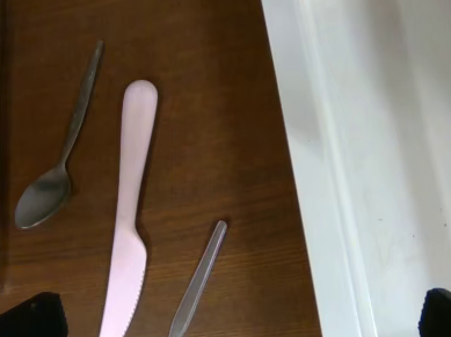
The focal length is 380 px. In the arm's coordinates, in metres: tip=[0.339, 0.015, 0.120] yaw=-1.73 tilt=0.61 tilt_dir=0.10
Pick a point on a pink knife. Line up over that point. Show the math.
Pink knife: at (140, 96)
Going straight down, the gripper lands at: (284, 263)
Offset right in the image ≈ -0.093 m
Offset up in the image ≈ 0.106 m
Image right, in the arm's axes = (cos(yaw), sin(yaw)) = (cos(-1.73), sin(-1.73)) = (-0.159, -0.987)
Image up, in the arm's axes = (-sin(yaw), cos(yaw)) = (0.987, -0.159)
Move = offset right × image right + offset up × image up = -0.093 × (-0.159, -0.987) + 0.106 × (0.987, -0.159) = (0.119, 0.075) m
Target = tip + move = (0.339, 0.015) + (0.119, 0.075) = (0.458, 0.090) m
Length of the move = √(0.119² + 0.075²) = 0.141 m
Lined up before the move (within 0.02 m)? 0.141 ≥ 0.02, so no
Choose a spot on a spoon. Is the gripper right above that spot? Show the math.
Spoon: at (44, 196)
Going straight down, the gripper lands at: (284, 263)
Offset right in the image ≈ -0.162 m
Offset up in the image ≈ 0.041 m
Image right, in the arm's axes = (cos(yaw), sin(yaw)) = (cos(-1.73), sin(-1.73)) = (-0.159, -0.987)
Image up, in the arm's axes = (-sin(yaw), cos(yaw)) = (0.987, -0.159)
Move = offset right × image right + offset up × image up = -0.162 × (-0.159, -0.987) + 0.041 × (0.987, -0.159) = (0.066, 0.153) m
Target = tip + move = (0.339, 0.015) + (0.066, 0.153) = (0.405, 0.168) m
Length of the move = √(0.066² + 0.153²) = 0.167 m
Lined up (within 0.02 m)? 0.167 ≥ 0.02, so no
